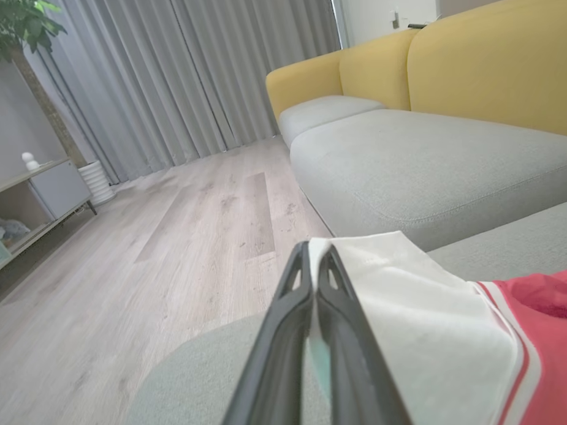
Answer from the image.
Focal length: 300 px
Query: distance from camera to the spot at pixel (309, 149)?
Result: 1.2 m
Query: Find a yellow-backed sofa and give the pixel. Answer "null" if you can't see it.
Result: (534, 73)
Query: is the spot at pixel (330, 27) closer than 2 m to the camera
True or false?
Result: false
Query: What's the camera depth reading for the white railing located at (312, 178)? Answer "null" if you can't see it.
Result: null
